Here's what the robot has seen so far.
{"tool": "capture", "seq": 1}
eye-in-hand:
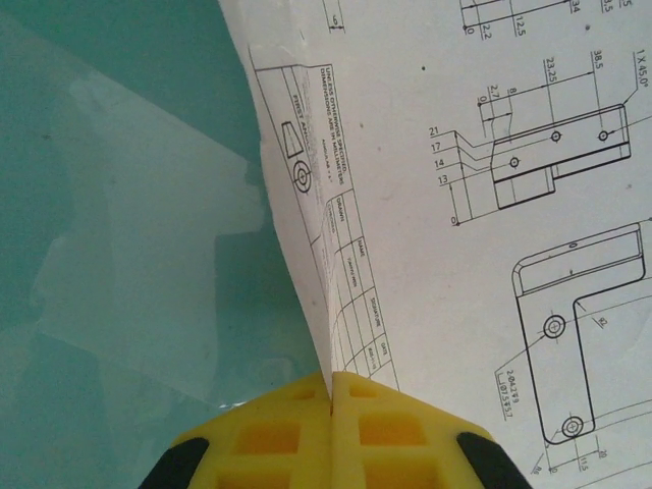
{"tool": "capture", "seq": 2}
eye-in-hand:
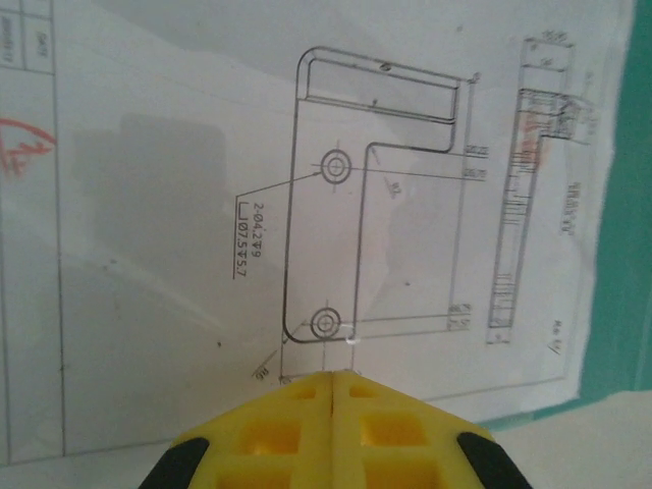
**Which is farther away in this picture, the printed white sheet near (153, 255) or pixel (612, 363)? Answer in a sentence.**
Of the two, the printed white sheet near (153, 255) and pixel (612, 363), the farther is pixel (612, 363).

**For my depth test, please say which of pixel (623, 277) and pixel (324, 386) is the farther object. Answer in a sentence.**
Ranking pixel (623, 277) and pixel (324, 386) by depth, the farther comes out as pixel (623, 277).

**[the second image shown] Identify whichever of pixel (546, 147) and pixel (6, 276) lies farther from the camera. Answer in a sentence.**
Of pixel (546, 147) and pixel (6, 276), the more remote from the camera is pixel (546, 147).

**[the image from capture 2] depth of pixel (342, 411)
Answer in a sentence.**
Measured from the camera, pixel (342, 411) is 7.1 centimetres away.

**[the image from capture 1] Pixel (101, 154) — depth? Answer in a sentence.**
From where the picture was taken, pixel (101, 154) is about 11.7 centimetres away.

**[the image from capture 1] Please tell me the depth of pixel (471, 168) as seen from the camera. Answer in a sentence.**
Judging by eye, pixel (471, 168) is 12.2 centimetres from the camera.

